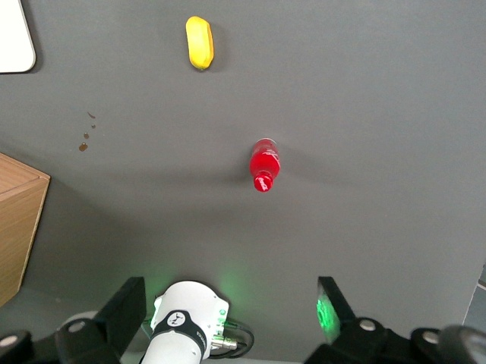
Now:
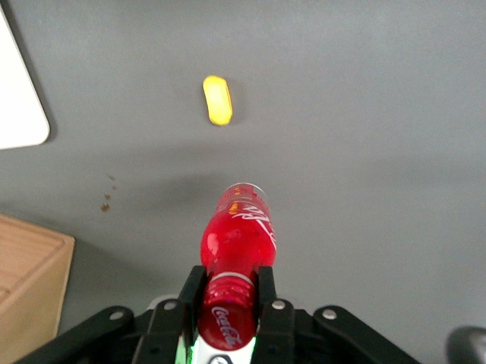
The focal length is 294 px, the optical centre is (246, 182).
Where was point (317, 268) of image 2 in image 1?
[288, 233]
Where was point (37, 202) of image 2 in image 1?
[17, 135]
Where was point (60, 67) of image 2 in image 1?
out of view
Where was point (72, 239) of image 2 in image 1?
[48, 176]
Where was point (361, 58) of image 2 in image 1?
[345, 13]
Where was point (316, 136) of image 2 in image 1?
[295, 91]
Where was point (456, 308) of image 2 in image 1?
[428, 291]
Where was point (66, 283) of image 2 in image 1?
[38, 223]
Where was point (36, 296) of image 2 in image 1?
[1, 222]
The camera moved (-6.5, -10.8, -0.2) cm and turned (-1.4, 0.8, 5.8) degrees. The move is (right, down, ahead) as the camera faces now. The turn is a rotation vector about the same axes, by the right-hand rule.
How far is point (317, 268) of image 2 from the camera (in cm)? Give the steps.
Match in image 1: (288, 233)
Lens distortion: small
With the camera's turn undone = (288, 233) rotated by (1.4, -0.8, -5.8) degrees = (288, 221)
Disparity in y = 221 − 268 = -47 px
Pixels from centre = 221 − 182 = 39 px
Depth = (focal length × move down − pixels from centre × move ahead) / disparity = (294 × (-10.8) − 39 × (-0.2)) / (-47) = (-3175.2 − (-7.8)) / (-47) = -3167.4 / (-47) = 67.4 cm
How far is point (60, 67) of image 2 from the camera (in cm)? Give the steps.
Match in image 1: out of view, so can't triangulate
Depth ≈ 50.4 cm
